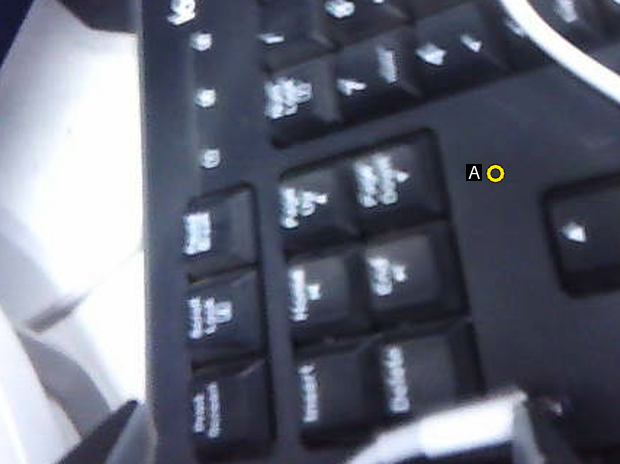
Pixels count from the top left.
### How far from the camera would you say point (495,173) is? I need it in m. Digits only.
0.129

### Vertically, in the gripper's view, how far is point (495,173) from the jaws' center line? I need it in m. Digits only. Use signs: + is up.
0.012

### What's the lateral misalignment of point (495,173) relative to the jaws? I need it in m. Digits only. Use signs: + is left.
-0.029

